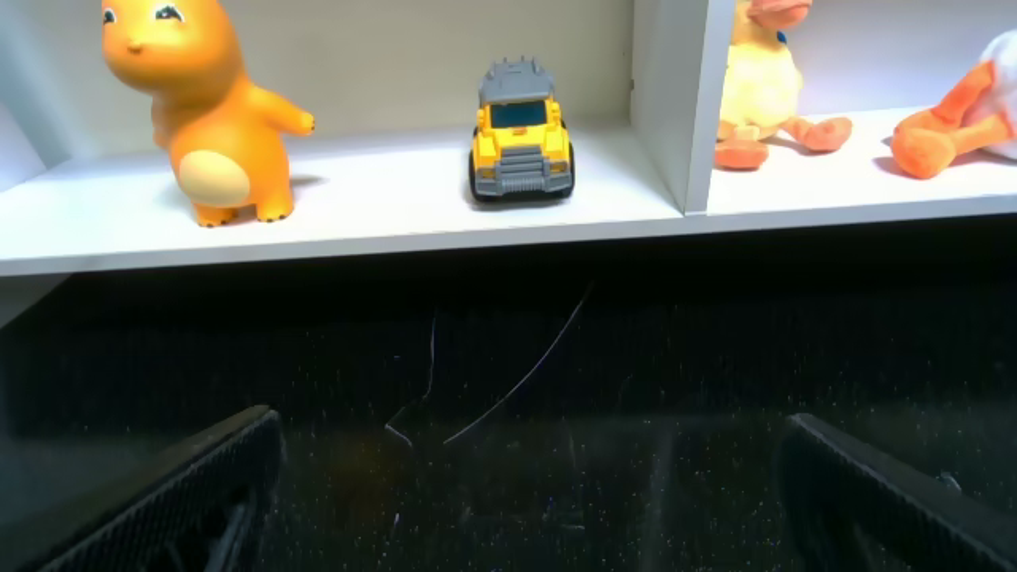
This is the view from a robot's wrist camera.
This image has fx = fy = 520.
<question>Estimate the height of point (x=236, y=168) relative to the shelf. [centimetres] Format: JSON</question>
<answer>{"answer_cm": 4.1}</answer>
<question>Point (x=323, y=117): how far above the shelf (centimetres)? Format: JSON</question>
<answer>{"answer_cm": 1.7}</answer>
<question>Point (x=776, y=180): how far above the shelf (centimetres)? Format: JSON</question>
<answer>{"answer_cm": 0.0}</answer>
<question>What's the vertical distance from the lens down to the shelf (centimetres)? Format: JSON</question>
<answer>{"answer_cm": 13.7}</answer>
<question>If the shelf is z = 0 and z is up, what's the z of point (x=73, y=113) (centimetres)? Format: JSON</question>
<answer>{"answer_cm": 4.2}</answer>
